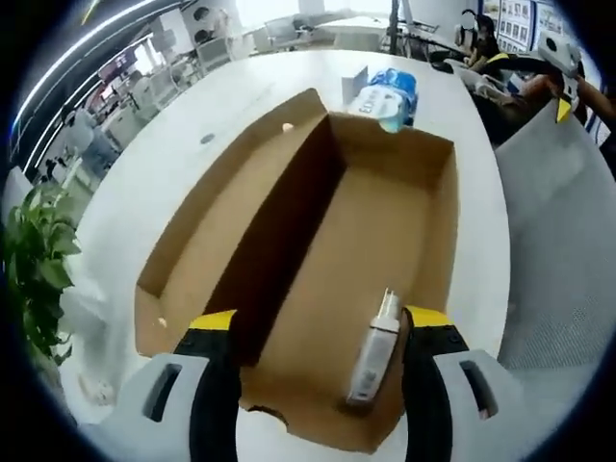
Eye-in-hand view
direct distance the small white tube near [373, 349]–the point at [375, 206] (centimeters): 16.7
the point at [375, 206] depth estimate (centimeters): 24.8
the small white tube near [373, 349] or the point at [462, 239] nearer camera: small white tube near [373, 349]
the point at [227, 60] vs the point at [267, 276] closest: point at [267, 276]
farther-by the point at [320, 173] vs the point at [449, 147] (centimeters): 6.0
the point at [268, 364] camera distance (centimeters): 17.3
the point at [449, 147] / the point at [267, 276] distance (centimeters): 23.3
